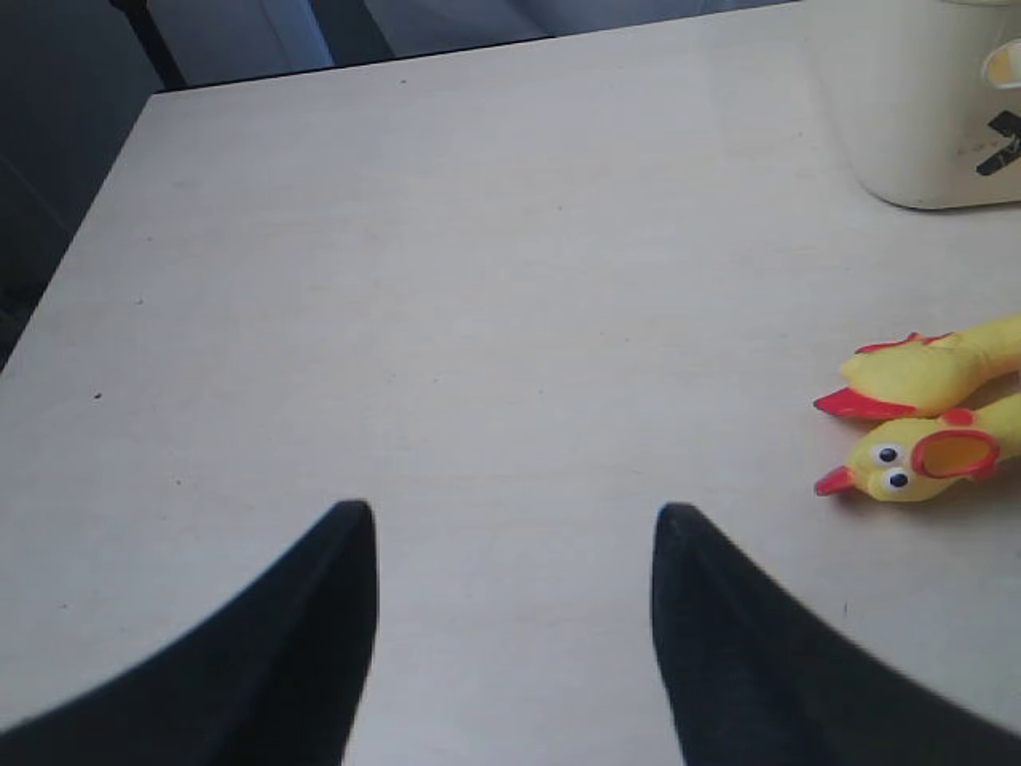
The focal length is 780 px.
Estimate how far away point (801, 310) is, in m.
0.45
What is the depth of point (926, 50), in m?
0.39
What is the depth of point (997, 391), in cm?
39.7
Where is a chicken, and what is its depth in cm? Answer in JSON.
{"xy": [910, 458], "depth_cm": 33.6}
